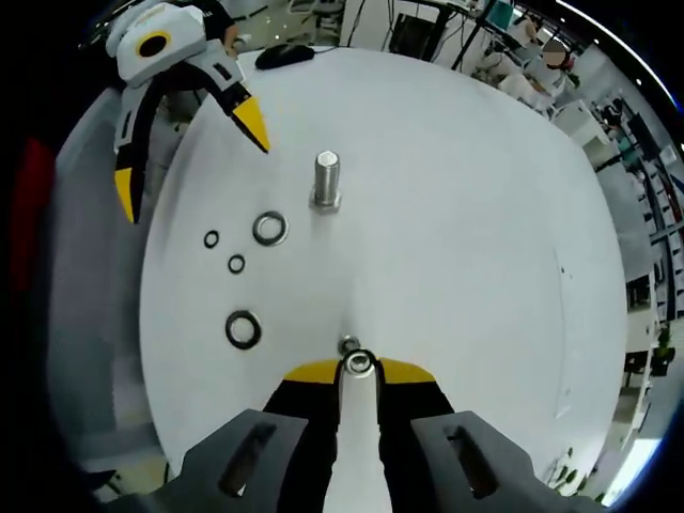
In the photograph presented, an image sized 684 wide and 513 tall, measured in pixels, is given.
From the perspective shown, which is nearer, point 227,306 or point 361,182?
point 227,306

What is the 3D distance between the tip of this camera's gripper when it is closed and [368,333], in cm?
6.9

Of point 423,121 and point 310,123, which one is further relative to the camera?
point 423,121

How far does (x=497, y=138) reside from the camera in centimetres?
29.3

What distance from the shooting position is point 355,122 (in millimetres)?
251

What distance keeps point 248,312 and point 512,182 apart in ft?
1.279

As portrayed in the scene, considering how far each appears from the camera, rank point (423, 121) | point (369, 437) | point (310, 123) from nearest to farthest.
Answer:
point (369, 437) → point (310, 123) → point (423, 121)

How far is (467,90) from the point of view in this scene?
12.82 inches

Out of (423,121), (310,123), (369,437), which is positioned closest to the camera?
(369,437)

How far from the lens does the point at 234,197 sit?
208 millimetres

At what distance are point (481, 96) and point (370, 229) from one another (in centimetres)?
43.4

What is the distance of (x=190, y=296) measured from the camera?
0.588 feet

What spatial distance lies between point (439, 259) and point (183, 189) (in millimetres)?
298

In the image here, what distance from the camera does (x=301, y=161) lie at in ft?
0.743

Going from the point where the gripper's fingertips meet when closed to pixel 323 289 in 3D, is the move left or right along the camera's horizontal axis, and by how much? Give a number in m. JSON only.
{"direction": "left", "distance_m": 0.027}

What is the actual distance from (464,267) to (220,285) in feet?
0.804

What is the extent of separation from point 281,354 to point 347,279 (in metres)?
0.089

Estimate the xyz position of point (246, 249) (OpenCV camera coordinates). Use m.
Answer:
(-0.097, -0.012, 0.197)

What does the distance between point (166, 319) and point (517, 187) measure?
491 mm

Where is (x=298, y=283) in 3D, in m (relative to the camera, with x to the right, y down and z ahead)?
(-0.045, 0.019, 0.196)

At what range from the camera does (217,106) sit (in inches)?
9.43

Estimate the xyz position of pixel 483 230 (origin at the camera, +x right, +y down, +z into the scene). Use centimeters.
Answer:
(16.0, -3.8, 23.7)

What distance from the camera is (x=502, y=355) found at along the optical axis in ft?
0.667

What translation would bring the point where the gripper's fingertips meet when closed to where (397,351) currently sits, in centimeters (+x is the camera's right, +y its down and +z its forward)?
(3.9, 1.9, 6.7)

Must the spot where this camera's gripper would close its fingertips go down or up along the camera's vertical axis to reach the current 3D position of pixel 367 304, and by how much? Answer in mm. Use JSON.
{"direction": "up", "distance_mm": 24}

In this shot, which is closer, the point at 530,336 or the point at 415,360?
the point at 415,360

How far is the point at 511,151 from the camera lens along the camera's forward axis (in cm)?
29.2
